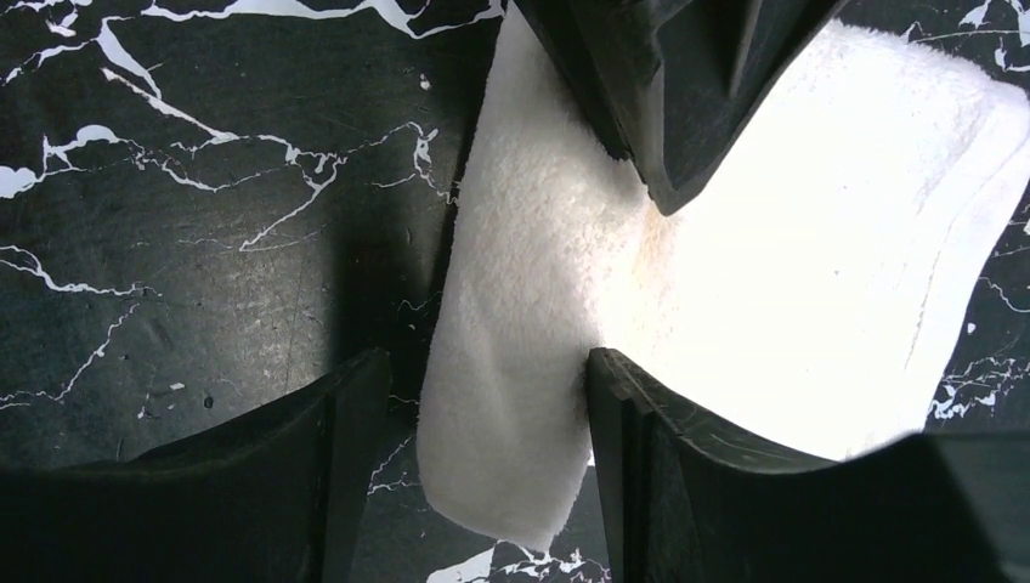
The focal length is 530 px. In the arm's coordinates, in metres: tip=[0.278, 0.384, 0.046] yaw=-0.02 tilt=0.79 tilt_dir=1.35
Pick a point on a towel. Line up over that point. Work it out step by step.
Towel: at (522, 279)
Going straight down, the gripper lands at: (485, 356)
Error right in the picture ≈ 0.011 m
Error up in the picture ≈ 0.022 m
Picture right, in the arm's axes = (cos(yaw), sin(yaw)) = (cos(-0.02), sin(-0.02)) = (1.000, -0.020)
Picture up, in the arm's axes = (-sin(yaw), cos(yaw)) = (0.020, 1.000)
Move = error right × picture right + error up × picture up = 0.011 × (1.000, -0.020) + 0.022 × (0.020, 1.000) = (0.011, 0.022) m
Target = tip + move = (0.278, 0.384) + (0.011, 0.022) = (0.289, 0.406) m
Length of the move = √(0.011² + 0.022²) = 0.025 m
Already lined up (within 0.02 m)? 0.025 ≥ 0.02, so no
